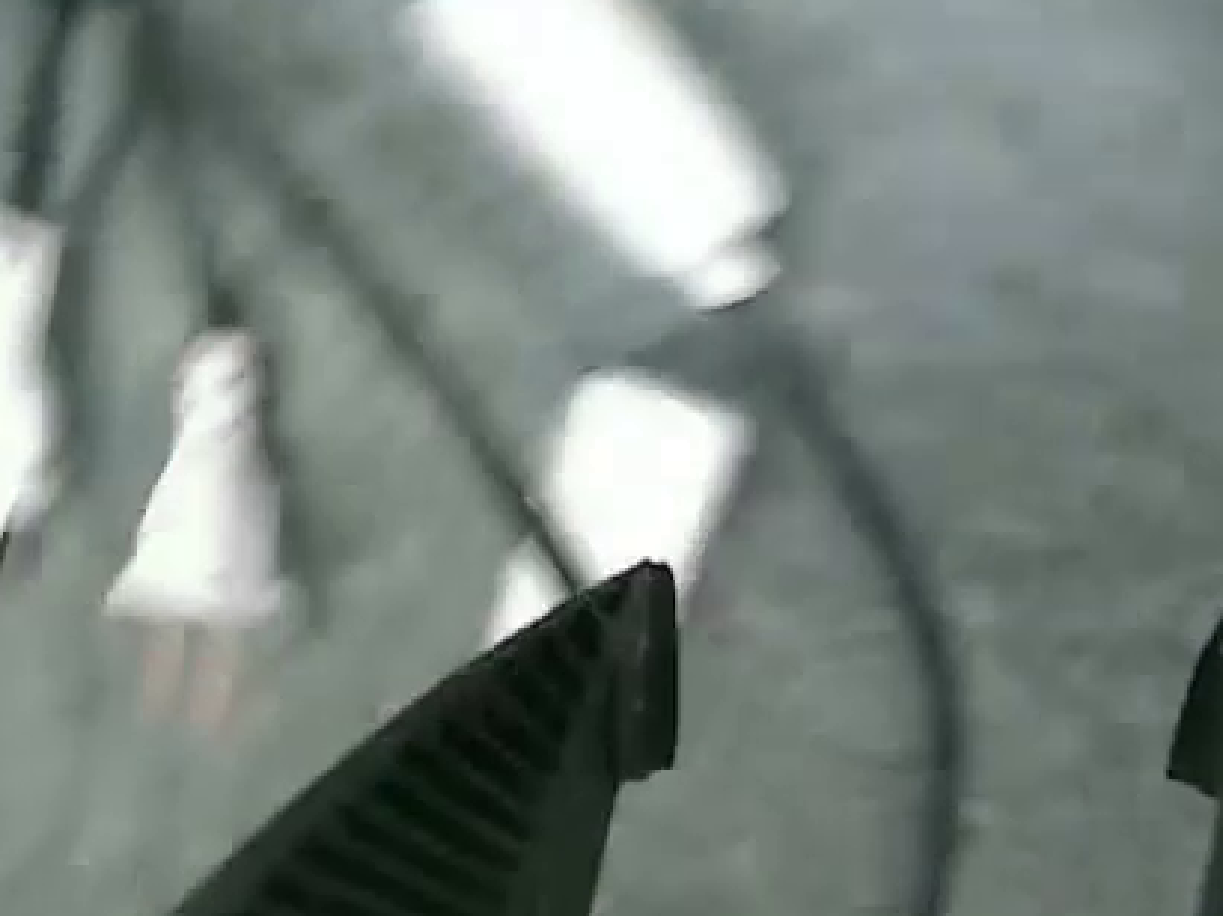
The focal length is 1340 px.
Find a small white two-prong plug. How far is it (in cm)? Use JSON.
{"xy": [203, 575], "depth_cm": 19.2}
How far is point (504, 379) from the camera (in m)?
0.203
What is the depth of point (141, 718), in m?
0.199
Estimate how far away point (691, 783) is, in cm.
21.1
